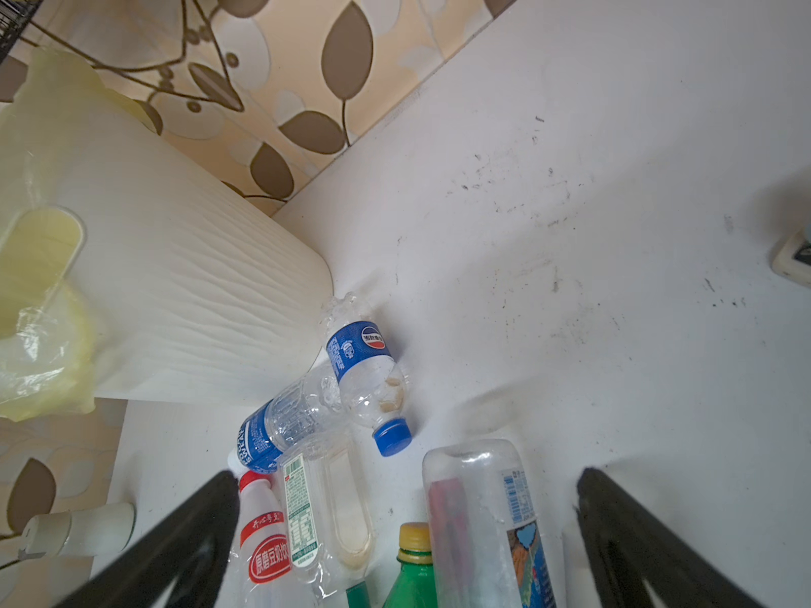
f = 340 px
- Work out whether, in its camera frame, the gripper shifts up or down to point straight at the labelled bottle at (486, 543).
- down
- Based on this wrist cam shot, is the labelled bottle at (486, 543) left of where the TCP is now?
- no
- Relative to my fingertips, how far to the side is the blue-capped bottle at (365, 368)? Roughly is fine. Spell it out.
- four centimetres to the left
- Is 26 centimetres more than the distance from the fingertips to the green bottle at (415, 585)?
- yes
